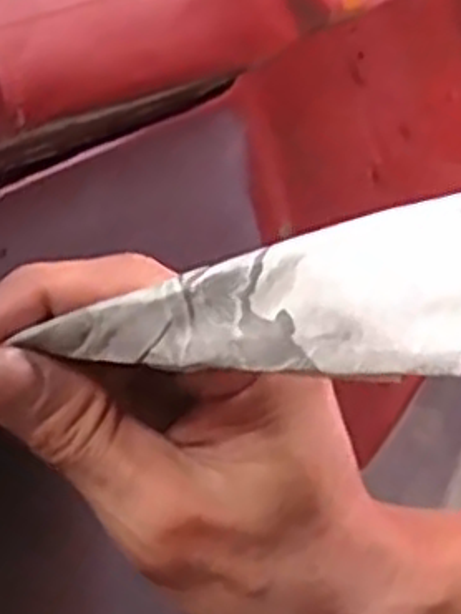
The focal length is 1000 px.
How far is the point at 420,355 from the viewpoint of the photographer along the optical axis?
200 mm

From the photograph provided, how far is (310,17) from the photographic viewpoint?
429 mm

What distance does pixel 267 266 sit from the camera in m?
0.21

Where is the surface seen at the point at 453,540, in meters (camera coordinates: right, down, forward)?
(0.065, 0.067, 0.293)

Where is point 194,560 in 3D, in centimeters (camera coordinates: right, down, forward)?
(-0.8, 5.9, 24.2)

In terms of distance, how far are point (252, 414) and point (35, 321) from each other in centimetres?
5.7

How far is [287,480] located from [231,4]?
0.18 meters

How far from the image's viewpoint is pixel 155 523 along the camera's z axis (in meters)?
0.24

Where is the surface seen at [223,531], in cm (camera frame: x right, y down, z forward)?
(-0.2, 5.3, 24.2)

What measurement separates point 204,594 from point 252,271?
0.08 m

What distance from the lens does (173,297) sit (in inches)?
8.65

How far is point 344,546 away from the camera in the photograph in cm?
25.8

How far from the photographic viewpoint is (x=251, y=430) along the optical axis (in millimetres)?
244

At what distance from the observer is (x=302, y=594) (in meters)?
0.25

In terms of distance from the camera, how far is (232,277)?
8.48 inches
